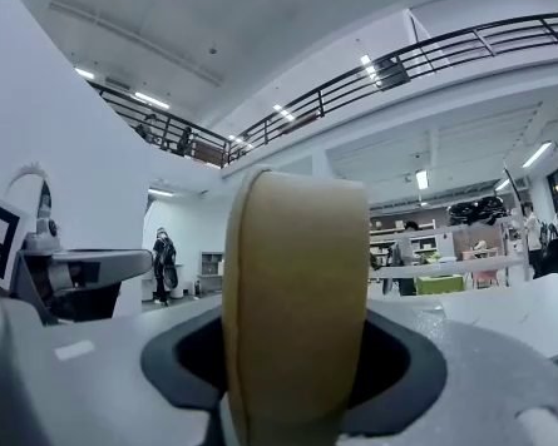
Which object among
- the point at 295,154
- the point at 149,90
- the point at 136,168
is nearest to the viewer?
the point at 136,168

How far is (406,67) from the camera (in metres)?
1.698

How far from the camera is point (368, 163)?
10.138ft

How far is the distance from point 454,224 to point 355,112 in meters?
1.644

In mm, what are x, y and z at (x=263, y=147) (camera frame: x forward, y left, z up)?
(2953, 258, 1243)

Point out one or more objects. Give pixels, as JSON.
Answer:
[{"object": "container", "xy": [294, 302]}]

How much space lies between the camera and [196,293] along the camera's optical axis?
427.9 centimetres

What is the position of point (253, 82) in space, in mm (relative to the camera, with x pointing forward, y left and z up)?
(3580, 609, 3152)

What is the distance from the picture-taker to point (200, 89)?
4665mm

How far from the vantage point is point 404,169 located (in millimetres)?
3219

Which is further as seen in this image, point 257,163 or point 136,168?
point 257,163

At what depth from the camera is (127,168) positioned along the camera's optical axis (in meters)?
1.404

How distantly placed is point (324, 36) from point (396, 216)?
574.1 centimetres

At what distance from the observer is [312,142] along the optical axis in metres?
2.389

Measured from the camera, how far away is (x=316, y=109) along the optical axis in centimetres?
257.5

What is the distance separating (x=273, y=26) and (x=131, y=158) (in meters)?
4.050

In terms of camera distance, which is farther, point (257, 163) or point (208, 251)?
point (208, 251)

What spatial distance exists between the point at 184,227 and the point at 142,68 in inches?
181.85
